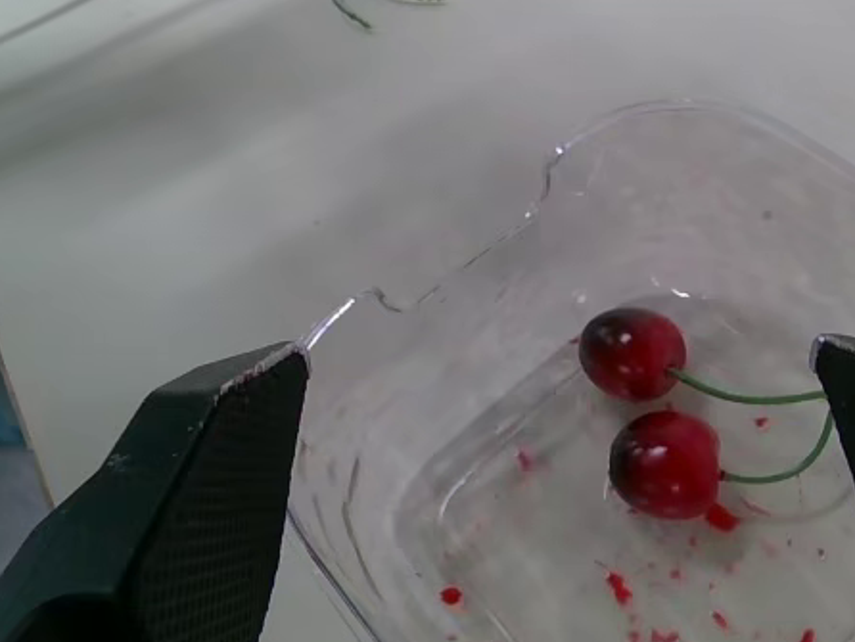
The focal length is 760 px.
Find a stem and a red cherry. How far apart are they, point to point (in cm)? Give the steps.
Stem: pixel (744, 480), depth ≈ 20.4 cm
Red cherry: pixel (629, 345), depth ≈ 21.3 cm
Difference in the image plane ≈ 4.7 cm
Depth difference = 21.3 - 20.4 = 0.9 cm
Distance = √(difference in the image plane² + depth difference²) = √(4.7² + 0.9²) = 4.8 cm
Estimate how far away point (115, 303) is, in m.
0.267
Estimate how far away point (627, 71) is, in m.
0.302
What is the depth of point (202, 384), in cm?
7.8
